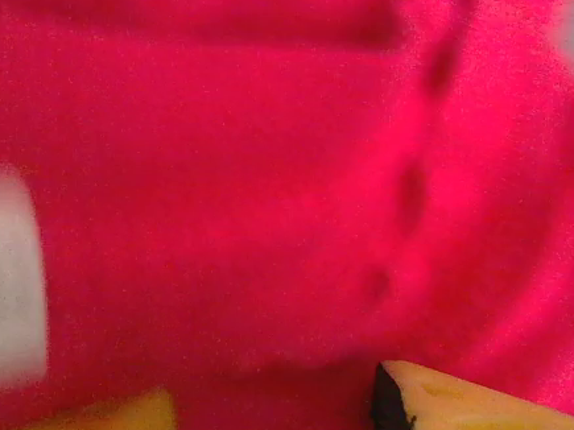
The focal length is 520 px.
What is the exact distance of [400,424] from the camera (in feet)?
0.260

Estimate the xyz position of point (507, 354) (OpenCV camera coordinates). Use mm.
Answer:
(47, 29, 113)

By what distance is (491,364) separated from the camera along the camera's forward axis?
11.2cm

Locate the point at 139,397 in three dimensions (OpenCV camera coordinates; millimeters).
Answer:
(-24, 29, 82)

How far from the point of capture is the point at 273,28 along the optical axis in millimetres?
98

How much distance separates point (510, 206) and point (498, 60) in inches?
1.31

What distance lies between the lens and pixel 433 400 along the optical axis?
0.079 meters

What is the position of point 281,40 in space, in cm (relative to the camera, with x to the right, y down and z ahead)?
(-0.1, -3.4, 9.9)

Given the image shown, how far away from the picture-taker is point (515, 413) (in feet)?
0.243

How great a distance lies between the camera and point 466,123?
0.115 metres

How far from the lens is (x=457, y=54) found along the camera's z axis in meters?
0.114

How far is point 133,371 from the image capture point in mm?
82

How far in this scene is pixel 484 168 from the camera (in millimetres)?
117
